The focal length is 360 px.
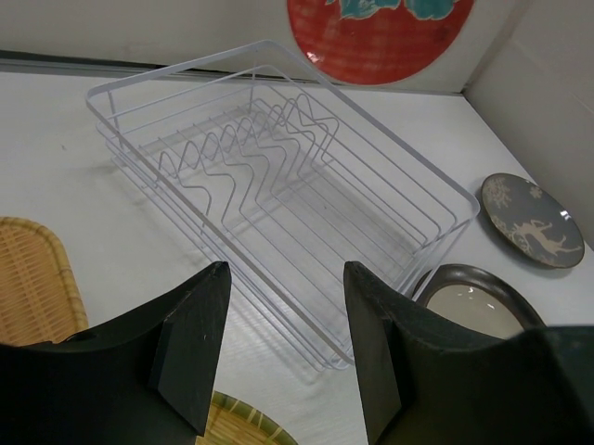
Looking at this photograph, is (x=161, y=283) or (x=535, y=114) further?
(x=535, y=114)

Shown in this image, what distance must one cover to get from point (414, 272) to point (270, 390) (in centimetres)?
27.0

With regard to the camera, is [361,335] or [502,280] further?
[502,280]

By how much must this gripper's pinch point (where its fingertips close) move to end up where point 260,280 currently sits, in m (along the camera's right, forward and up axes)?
(-0.043, 0.299, -0.049)

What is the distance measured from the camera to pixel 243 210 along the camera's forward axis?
1.650 feet

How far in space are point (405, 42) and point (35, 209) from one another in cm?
45.4

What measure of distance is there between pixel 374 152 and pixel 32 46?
0.57 meters

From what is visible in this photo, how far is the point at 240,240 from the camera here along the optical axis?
474 mm

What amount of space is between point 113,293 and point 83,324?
0.05 m

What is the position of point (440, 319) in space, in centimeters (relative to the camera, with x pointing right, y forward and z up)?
(3.3, 8.6, -2.2)

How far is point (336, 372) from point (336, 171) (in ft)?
1.07

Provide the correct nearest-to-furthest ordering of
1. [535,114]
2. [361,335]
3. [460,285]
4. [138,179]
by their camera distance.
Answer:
[361,335] → [138,179] → [460,285] → [535,114]

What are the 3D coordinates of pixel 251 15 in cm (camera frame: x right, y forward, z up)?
(-8.1, 61.2, 36.2)

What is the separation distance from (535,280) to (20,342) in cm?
69.7

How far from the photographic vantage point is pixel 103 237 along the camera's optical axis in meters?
0.42

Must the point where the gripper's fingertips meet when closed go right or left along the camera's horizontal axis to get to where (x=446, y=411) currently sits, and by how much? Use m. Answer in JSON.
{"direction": "right", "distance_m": 0.028}

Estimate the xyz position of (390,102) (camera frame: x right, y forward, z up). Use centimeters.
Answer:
(19.8, 79.0, 27.4)

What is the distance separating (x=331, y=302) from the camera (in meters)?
0.46

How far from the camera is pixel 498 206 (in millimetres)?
671

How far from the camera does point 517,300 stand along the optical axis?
51.5 cm

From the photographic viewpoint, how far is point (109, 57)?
23.09 inches

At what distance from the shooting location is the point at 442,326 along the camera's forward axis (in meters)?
0.08

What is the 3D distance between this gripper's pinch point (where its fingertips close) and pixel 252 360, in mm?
277

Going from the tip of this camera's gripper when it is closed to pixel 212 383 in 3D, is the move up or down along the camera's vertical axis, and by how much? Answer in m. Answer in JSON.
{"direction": "down", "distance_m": 0.036}

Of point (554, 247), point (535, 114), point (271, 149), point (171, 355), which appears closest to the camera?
point (171, 355)

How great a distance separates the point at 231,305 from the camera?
1.374 feet
